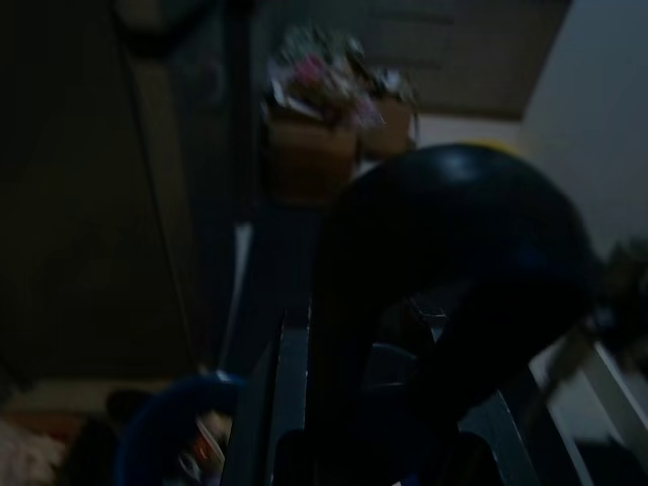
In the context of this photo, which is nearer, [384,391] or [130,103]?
[384,391]

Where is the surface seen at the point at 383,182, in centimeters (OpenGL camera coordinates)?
(0.9, 0.9, -6.4)

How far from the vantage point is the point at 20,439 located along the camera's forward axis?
832 mm

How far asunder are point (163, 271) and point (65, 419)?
0.387 meters

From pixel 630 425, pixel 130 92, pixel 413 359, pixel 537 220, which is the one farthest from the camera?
pixel 630 425

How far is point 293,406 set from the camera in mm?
66

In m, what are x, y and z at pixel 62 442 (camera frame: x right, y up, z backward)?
(-0.545, -0.416, -0.852)

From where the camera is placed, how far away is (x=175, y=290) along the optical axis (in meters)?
0.829

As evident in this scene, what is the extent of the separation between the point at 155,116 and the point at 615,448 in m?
1.284

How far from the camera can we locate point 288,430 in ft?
0.209

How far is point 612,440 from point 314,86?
1435 millimetres

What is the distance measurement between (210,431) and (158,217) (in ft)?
1.464

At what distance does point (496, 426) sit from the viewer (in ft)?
0.221

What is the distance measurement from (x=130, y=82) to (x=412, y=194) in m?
0.609

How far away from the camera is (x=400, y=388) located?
0.226ft

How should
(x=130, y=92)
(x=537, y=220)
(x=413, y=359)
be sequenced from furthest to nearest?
1. (x=130, y=92)
2. (x=413, y=359)
3. (x=537, y=220)

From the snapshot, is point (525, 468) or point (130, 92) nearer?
point (525, 468)

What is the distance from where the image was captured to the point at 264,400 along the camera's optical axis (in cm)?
6.7

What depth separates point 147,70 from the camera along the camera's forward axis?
0.554m

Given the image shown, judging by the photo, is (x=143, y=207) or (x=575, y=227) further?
(x=143, y=207)

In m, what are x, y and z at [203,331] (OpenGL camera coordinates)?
(-0.279, -0.204, -0.934)

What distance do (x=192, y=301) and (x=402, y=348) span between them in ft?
2.744

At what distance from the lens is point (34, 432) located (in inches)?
33.74
